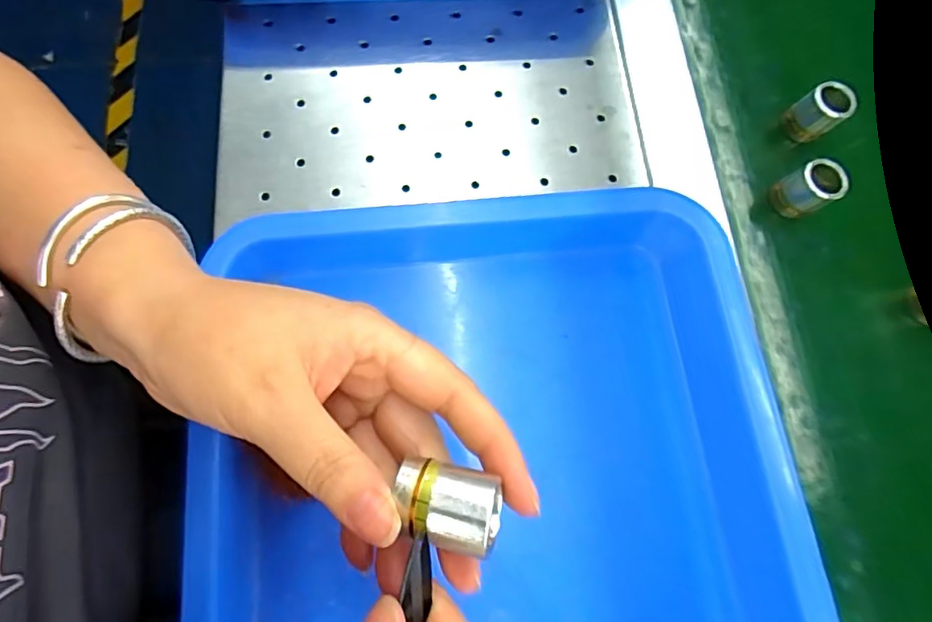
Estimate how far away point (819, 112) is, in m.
0.32
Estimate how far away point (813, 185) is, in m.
0.30
